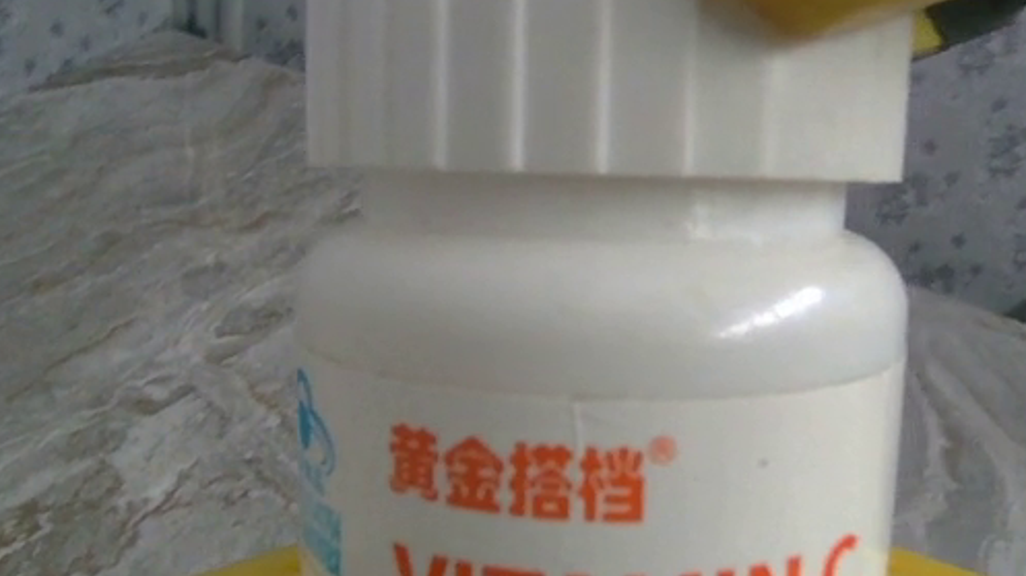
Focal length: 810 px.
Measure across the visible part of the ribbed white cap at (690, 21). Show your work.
Physical size ≈ 3.9 cm
Edges: (309, 12), (910, 27)
Apparent size = √((910 − 309)² + (27 − 12)²) = 601 px
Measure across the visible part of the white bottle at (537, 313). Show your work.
Physical size ≈ 4.1 cm
Edges: (300, 310), (905, 319)
Apparent size = √((905 − 300)² + (319 − 310)²) = 605 px
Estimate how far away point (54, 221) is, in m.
0.415
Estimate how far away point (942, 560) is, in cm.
38.8
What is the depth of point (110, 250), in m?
0.408
